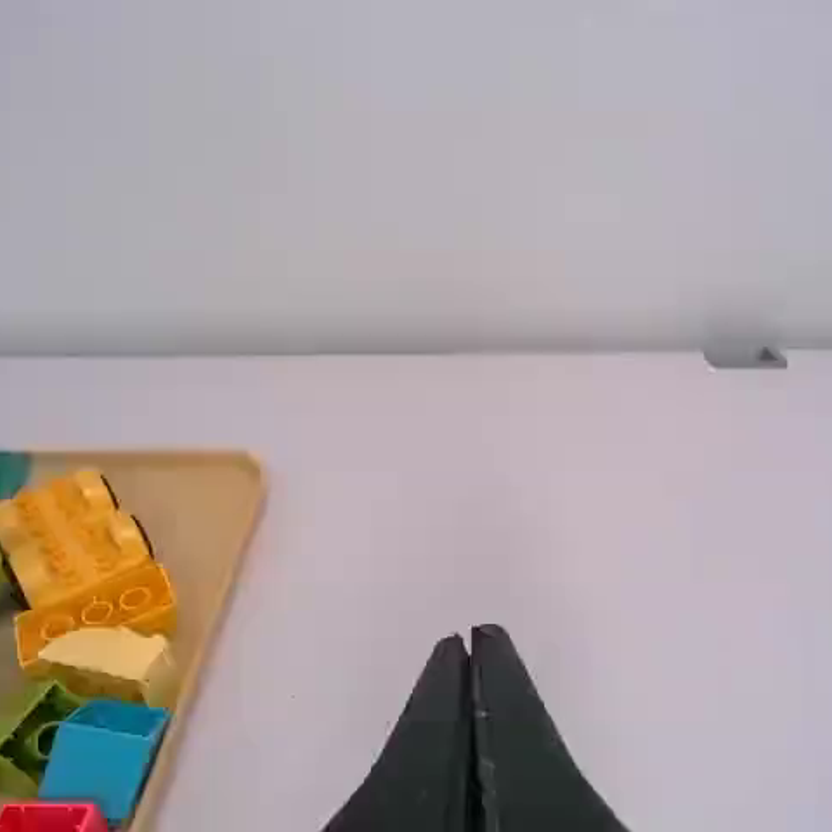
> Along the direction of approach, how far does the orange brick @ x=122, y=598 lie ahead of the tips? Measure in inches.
6.8
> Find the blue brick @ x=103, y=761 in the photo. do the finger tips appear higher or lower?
higher
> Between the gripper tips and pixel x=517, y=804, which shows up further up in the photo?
the gripper tips
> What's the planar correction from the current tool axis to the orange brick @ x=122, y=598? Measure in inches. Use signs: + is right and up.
(-6.3, -5.4)
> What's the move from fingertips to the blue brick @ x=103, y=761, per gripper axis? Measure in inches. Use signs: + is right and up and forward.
(-5.2, -5.6, 3.6)
